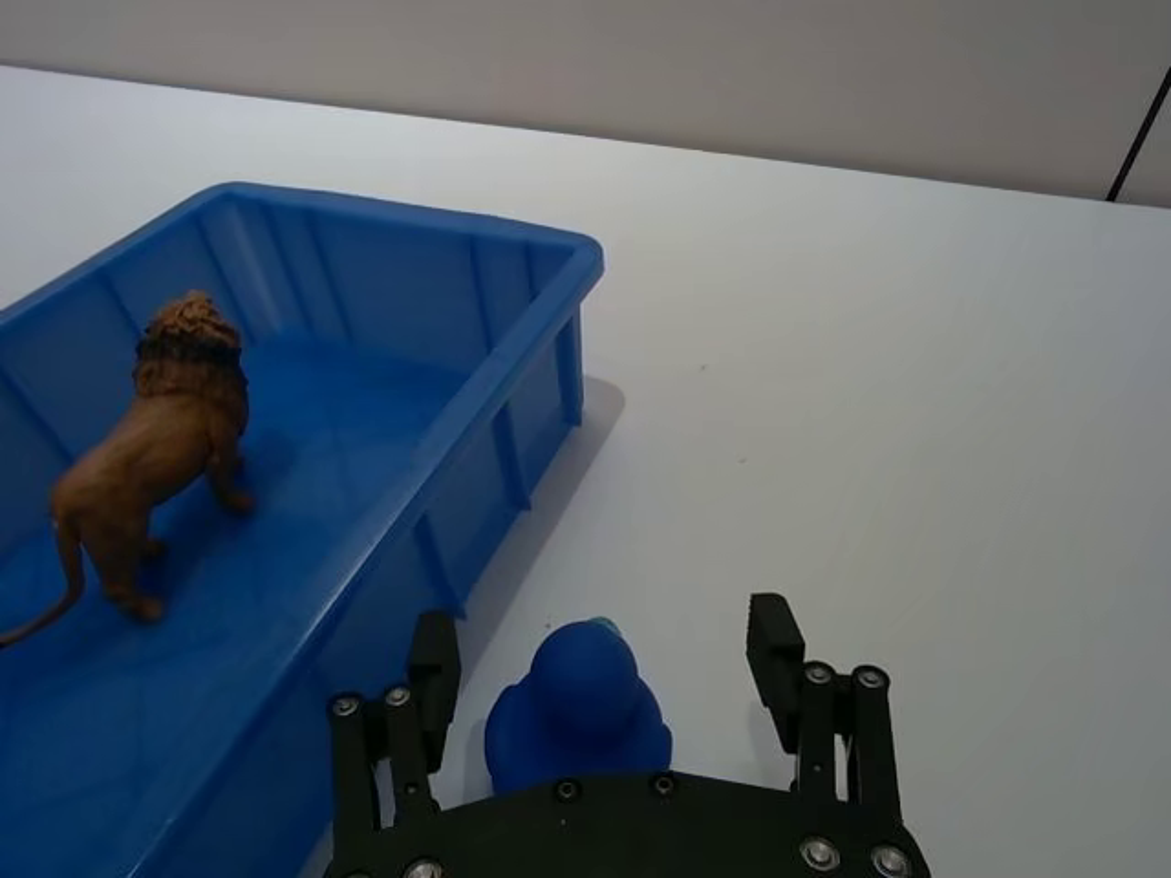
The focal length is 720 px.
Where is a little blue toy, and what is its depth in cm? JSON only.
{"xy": [579, 716], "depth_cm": 16.6}
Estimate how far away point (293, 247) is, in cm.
29.7
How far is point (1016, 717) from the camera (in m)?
0.203
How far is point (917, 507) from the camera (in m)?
0.258
